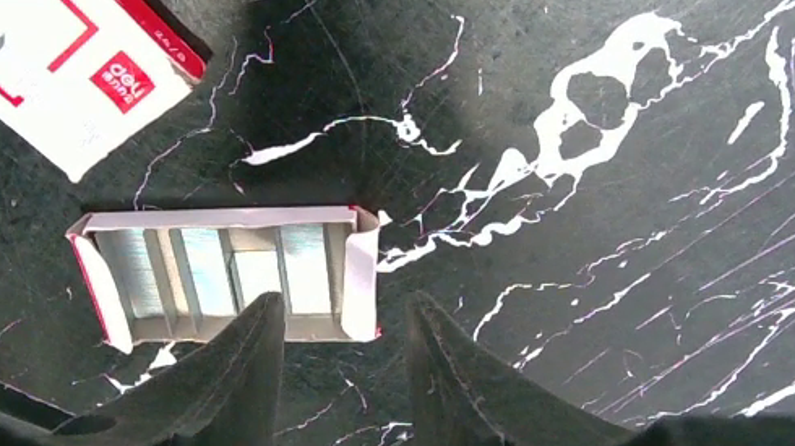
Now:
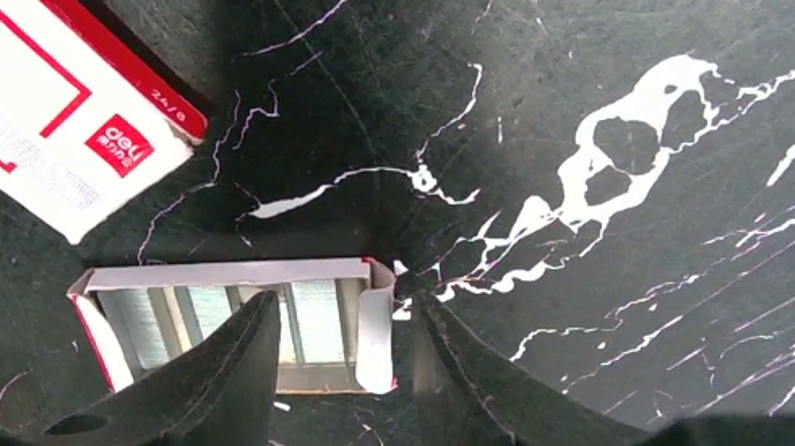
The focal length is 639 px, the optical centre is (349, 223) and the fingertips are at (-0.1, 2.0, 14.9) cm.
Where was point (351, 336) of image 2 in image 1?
[337, 284]
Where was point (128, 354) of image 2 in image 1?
[124, 303]
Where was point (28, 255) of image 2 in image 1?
[28, 198]
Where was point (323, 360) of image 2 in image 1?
[310, 312]
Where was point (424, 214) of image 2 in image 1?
[408, 164]
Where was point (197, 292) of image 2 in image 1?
[190, 236]
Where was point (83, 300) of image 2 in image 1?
[81, 241]
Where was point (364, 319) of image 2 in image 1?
[349, 265]
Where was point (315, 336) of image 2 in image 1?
[302, 283]
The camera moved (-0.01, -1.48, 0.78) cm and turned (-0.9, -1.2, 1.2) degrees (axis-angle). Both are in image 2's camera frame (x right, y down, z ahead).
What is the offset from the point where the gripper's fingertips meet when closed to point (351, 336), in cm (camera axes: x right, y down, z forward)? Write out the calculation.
In image 1: (337, 284)
Lens distortion: small
With the camera's turn undone = (337, 284) rotated by (0.9, 1.2, -1.2) degrees = (352, 274)
Parallax in y = 274 - 336 = -62 px
Pixels from centre = 274 - 223 = 51 px
Depth = (focal length * move down - pixels from centre * move ahead) / parallax = (639 * (-1.48) - 51 * 0.78) / (-62) = (-945.72 - 39.78) / (-62) = -985.5 / (-62) = 15.9 cm
Right of the camera = (x - centre x) * depth / focal length = (351 - 349) * 15.9 / 639 = 0.0 cm
Down from the camera = (y - centre y) * depth / focal length = (336 - 223) * 15.9 / 639 = 2.8 cm
From the fingertips = (right, down, depth) - fingertips = (0.0, 2.8, 15.9) - (-0.1, 2.0, 14.9) = (0.1, 0.8, 1.0) cm
Between the fingers? maybe
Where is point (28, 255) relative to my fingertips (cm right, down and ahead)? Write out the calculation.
In image 1: (28, 198)
Lens distortion: small
With the camera's turn undone = (28, 198) rotated by (0.9, 1.2, -1.2) degrees = (44, 195)
Parallax in y = 195 - 255 = -60 px
Pixels from centre = 195 - 223 = -28 px
Depth = (focal length * move down - pixels from centre * move ahead) / parallax = (639 * (-1.48) - (-28) * 0.78) / (-60) = (-945.72 - (-21.84)) / (-60) = -923.88 / (-60) = 15.4 cm
Right of the camera = (x - centre x) * depth / focal length = (28 - 349) * 15.4 / 639 = -7.7 cm
Down from the camera = (y - centre y) * depth / focal length = (255 - 223) * 15.4 / 639 = 0.8 cm
From the fingertips = (right, down, depth) - fingertips = (-7.7, 0.8, 15.4) - (-0.1, 2.0, 14.9) = (-7.6, -1.2, 0.5) cm
Between the fingers? no
